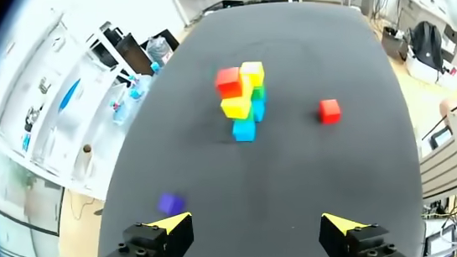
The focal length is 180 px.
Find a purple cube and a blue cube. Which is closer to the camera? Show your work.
Purple cube: at (172, 204), depth ≈ 25.5 cm
Blue cube: at (244, 128), depth ≈ 28.2 cm
Depths: 25.5 < 28.2
Closer to the camera: purple cube
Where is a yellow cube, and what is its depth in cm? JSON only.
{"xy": [251, 71], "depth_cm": 25.1}
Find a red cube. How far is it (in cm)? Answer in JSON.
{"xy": [329, 110], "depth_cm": 26.7}
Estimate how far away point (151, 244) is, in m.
0.060
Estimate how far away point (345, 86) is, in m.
0.314
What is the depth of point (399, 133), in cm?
25.2
